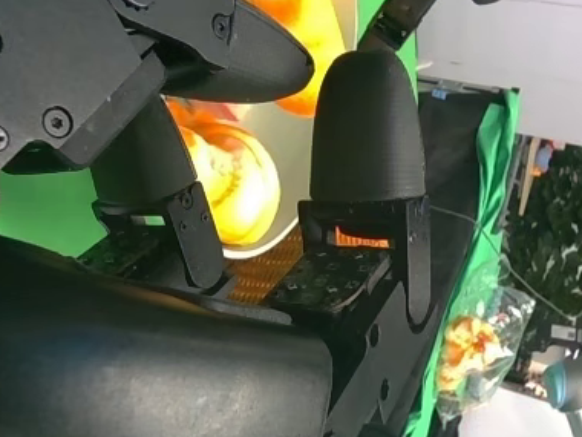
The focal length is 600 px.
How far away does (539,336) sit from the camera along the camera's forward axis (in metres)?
1.241

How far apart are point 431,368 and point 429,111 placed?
558 millimetres

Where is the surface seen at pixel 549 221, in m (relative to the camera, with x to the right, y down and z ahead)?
(1.874, 0.023, 4.185)

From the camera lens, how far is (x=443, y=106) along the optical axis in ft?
4.236

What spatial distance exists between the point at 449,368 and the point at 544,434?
95.9cm

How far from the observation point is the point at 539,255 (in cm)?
419.4

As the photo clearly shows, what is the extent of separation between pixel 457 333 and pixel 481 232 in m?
0.206

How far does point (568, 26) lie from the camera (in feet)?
7.716

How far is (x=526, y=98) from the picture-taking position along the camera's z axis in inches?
108.10

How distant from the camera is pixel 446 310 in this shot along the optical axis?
3.445 ft

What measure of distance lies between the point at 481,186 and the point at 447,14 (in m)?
1.686

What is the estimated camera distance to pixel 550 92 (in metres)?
2.649

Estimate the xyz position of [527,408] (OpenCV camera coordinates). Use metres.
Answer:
(0.762, 0.612, 1.862)

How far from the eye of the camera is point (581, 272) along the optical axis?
4159 mm

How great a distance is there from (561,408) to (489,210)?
2.272 feet

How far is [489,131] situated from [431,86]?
0.199m

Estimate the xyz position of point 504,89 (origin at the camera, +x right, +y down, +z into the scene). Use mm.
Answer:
(482, -291, 1305)

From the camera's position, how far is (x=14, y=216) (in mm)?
292
